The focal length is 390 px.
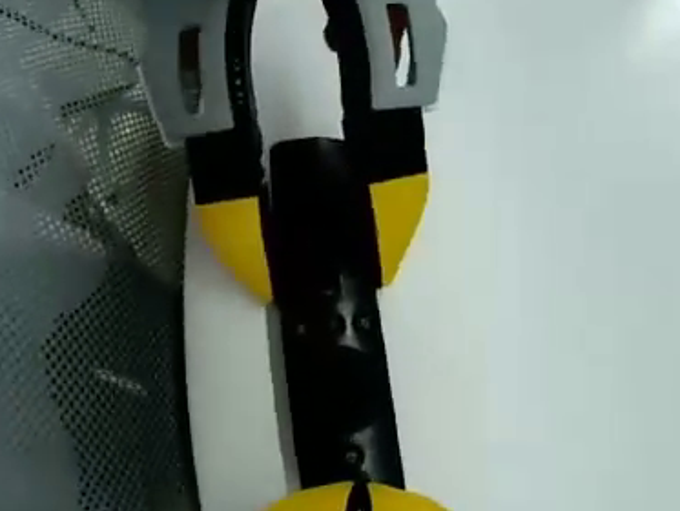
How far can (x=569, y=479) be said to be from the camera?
0.13 metres

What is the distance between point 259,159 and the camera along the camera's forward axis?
0.12m

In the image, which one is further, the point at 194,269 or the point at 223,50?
the point at 194,269

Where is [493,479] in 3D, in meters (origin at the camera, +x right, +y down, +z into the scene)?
(0.063, 0.091, 0.129)

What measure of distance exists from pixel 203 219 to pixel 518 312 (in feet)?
0.44

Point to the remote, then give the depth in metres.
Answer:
(330, 322), 0.130 metres

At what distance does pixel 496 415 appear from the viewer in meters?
0.14

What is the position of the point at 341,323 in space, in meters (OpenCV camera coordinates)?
(0.001, 0.023, 0.129)

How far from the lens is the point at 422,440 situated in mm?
136

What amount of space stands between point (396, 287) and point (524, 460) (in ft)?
0.31

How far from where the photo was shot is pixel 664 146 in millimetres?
205

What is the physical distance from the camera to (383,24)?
0.320 feet

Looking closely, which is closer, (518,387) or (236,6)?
(236,6)

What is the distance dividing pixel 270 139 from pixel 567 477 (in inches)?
8.42

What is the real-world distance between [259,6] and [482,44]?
0.16 m

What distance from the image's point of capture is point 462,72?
0.21 metres

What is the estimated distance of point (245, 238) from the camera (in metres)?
0.12
